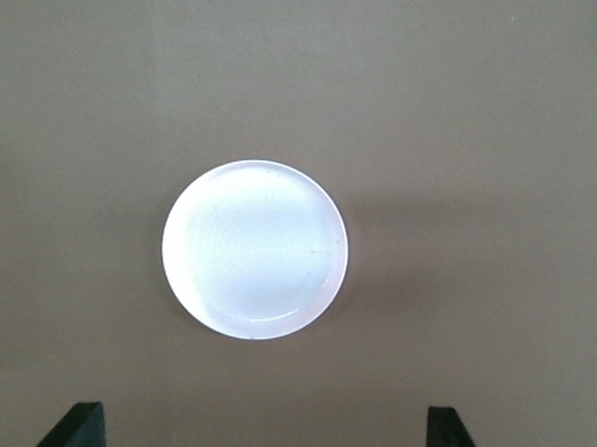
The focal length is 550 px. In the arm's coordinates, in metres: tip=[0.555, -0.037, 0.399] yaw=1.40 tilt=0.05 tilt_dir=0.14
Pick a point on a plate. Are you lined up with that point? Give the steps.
Plate: at (255, 244)
Going straight down, the gripper lands at: (288, 215)
Offset right in the image ≈ -0.033 m
Offset up in the image ≈ -0.030 m
Image right, in the arm's axes = (cos(yaw), sin(yaw)) = (cos(1.40), sin(1.40)) = (0.170, 0.985)
Image up, in the arm's axes = (-sin(yaw), cos(yaw)) = (-0.985, 0.170)
Move = offset right × image right + offset up × image up = -0.033 × (0.170, 0.985) + (-0.030) × (-0.985, 0.170) = (0.024, -0.038) m
Goal = tip + move = (0.555, -0.037) + (0.024, -0.038) = (0.579, -0.075) m
Length of the move = √(0.024² + (-0.038)²) = 0.045 m
Lined up (within 0.02 m)? 0.045 ≥ 0.02, so no
